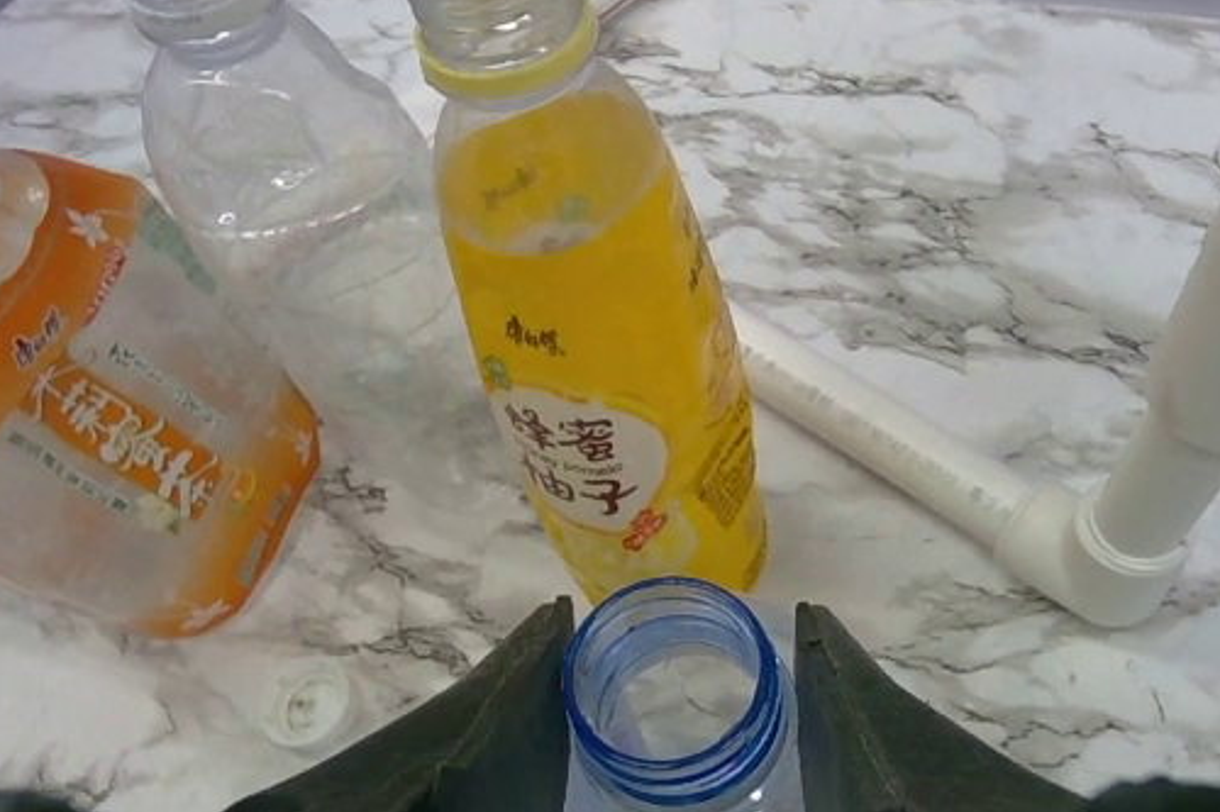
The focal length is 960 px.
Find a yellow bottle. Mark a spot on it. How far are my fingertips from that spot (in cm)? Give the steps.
Where the fingertips would meet: at (689, 632), depth ≈ 14.9 cm
Yellow bottle: at (591, 298), depth ≈ 19.0 cm
Forward = object depth - fingertip depth = 19.0 - 14.9 = 4.1 cm
Right of the fingertips ≈ -2.1 cm
Down from the fingertips ≈ -6.1 cm
Total distance = sqrt(forward^2 + right^2 + down^2) = sqrt(4.1^2 + (-2.1)^2 + (-6.1)^2) = 7.6 cm
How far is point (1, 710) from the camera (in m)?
0.339
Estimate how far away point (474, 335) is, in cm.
20.9
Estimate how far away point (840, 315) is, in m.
0.386
